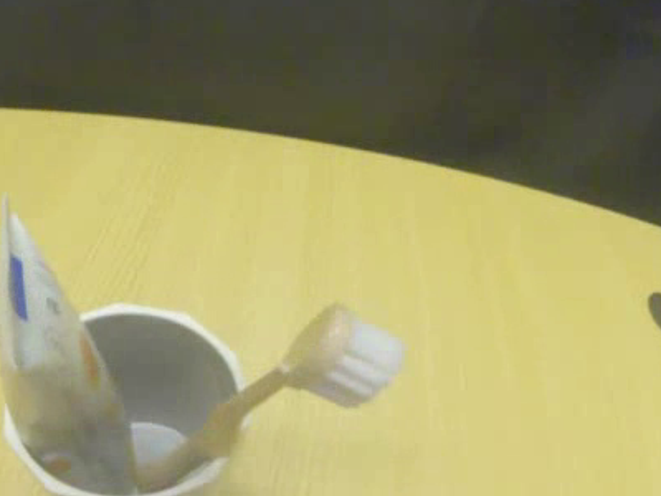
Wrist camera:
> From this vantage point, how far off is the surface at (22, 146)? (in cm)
Roughly 39.4cm.
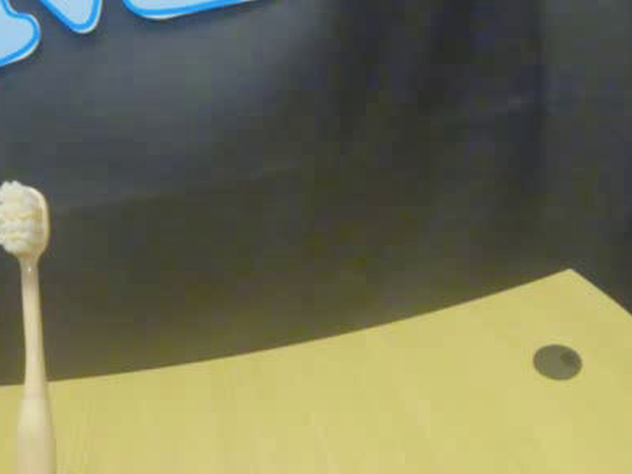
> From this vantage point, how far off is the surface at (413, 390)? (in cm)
Roughly 44.4cm.
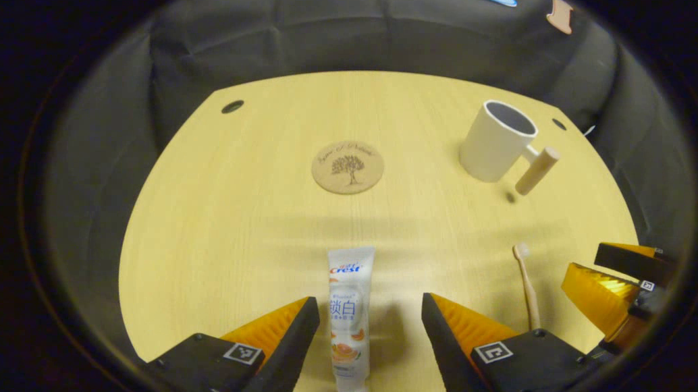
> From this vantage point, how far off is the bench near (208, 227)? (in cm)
Roughly 25.2cm.
